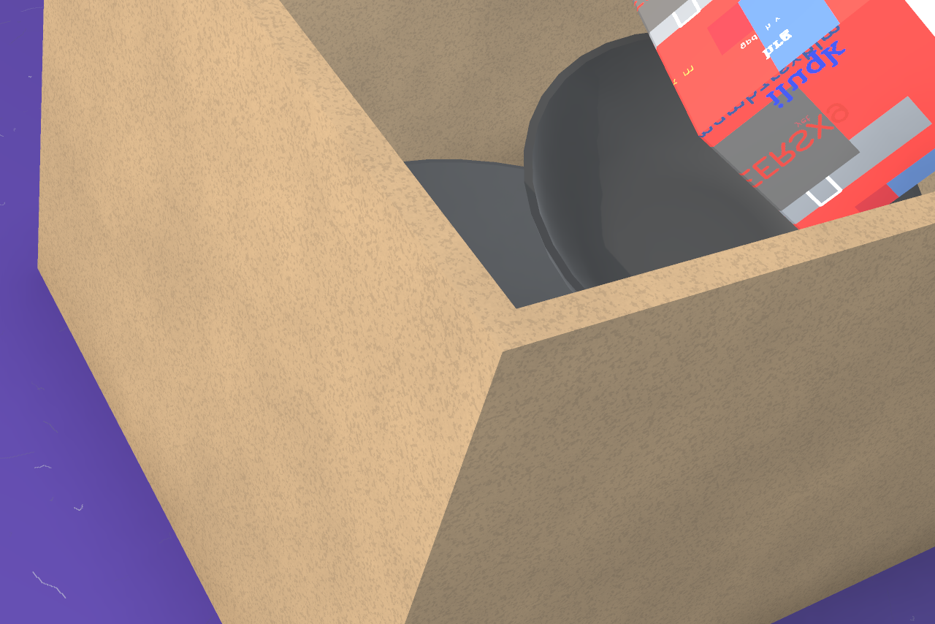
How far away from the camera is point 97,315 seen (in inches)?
20.38

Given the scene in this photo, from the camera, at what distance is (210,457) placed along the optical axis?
17.69 inches

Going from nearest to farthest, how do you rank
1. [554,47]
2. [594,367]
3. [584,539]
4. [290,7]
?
[594,367]
[584,539]
[290,7]
[554,47]

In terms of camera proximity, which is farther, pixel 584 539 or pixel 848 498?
pixel 848 498

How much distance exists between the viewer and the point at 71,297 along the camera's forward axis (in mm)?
540

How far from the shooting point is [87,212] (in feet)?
1.637

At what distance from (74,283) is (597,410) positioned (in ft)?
0.902

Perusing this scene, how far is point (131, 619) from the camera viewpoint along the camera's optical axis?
472mm

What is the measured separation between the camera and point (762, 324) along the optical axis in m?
0.341

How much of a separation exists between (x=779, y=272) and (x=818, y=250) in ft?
0.045

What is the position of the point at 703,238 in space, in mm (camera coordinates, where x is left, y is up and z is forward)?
(-86, 27, 512)

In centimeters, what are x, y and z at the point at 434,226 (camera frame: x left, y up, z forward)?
(0.7, 1.9, 30.8)

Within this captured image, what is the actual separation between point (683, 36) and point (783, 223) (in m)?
0.128

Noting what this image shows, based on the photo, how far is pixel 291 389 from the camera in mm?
381

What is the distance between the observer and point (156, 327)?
464 mm

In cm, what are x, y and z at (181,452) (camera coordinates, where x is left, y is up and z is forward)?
(9.6, -4.7, 47.3)

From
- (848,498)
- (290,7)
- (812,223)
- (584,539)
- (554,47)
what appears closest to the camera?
(584,539)

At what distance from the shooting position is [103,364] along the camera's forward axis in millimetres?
526

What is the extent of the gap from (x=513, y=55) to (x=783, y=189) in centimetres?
23.2

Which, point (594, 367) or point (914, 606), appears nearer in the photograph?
point (594, 367)

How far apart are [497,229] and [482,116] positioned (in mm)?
73

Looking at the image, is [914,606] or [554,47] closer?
[914,606]
